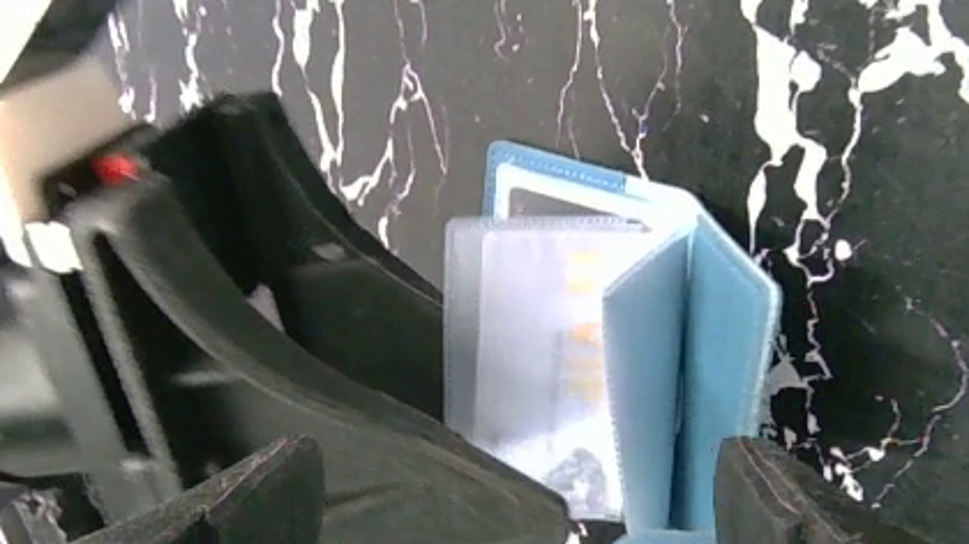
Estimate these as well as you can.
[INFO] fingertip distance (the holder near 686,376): 7.8 centimeters
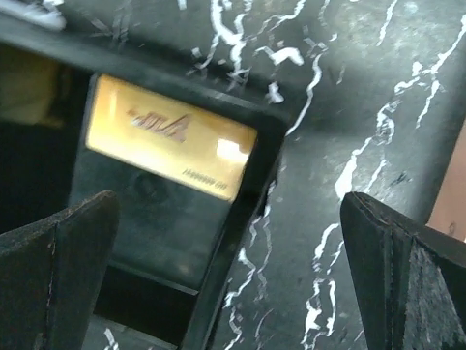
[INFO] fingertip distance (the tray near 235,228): 1.3 centimeters
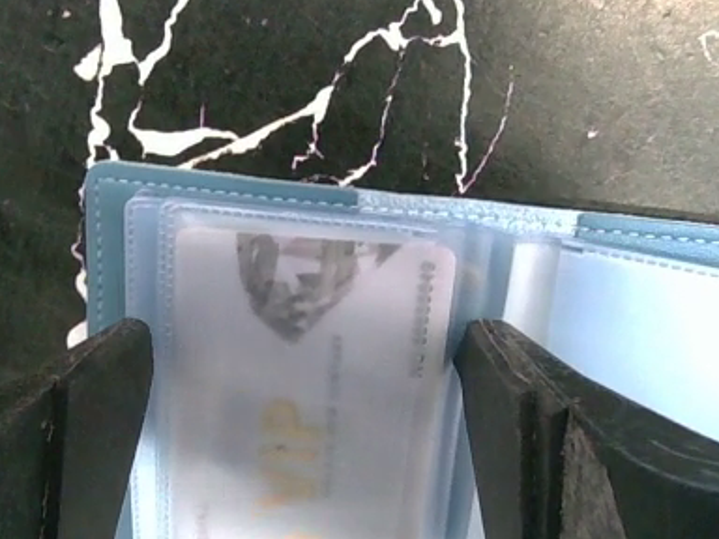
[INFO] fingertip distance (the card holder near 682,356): 7.5 centimeters
